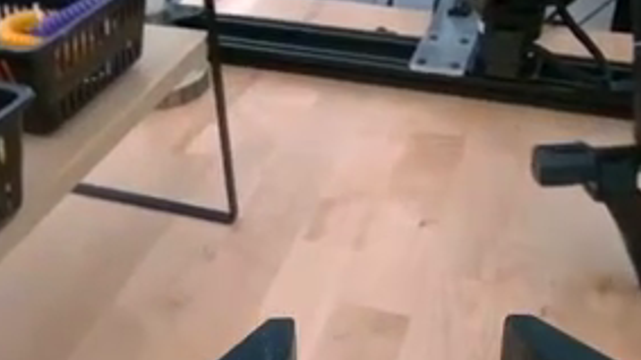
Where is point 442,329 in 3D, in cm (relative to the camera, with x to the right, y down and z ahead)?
(7.7, 9.4, 45.5)

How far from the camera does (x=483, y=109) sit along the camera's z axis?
0.67 m

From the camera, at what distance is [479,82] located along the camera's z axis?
0.68 metres

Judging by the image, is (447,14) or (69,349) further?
(447,14)

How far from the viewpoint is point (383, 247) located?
0.52 metres

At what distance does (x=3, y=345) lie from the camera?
1.490ft

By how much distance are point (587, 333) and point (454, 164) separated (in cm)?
19.5

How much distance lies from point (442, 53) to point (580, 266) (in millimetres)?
280

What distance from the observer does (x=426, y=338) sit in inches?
17.70

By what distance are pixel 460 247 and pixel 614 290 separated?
0.347 feet

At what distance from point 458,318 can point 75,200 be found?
12.16 inches

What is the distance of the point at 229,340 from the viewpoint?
1.482ft

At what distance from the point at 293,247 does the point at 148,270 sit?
10.2 cm

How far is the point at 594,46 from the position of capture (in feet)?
2.26

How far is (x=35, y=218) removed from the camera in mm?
324

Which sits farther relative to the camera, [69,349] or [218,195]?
[218,195]

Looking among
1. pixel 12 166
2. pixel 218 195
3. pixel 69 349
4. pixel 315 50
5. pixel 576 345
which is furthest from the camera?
pixel 315 50

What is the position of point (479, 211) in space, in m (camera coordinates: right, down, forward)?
(0.120, 0.024, 0.552)

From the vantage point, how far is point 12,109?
10.96 inches

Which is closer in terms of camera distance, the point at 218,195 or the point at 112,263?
the point at 112,263

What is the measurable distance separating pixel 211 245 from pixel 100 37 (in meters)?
0.20

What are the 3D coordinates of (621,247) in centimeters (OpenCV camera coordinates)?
(21.4, 4.9, 51.6)

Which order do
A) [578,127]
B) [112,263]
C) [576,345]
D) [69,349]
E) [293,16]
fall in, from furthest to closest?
1. [293,16]
2. [578,127]
3. [112,263]
4. [69,349]
5. [576,345]
